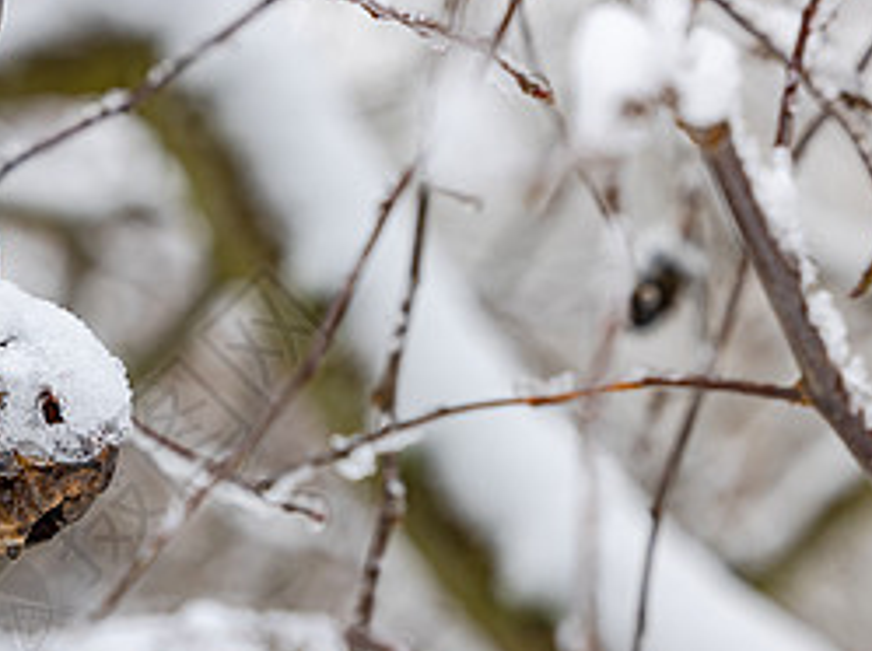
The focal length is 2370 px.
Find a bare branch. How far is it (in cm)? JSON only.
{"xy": [264, 418], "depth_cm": 69.1}
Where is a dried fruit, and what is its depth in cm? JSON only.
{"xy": [12, 421], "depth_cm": 54.0}
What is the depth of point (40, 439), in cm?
54.0
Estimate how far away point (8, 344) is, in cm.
53.8
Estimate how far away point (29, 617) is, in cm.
68.1
